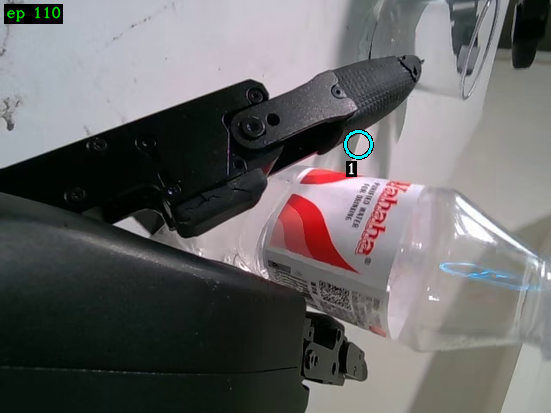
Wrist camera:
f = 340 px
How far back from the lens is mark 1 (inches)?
About 11.7 in

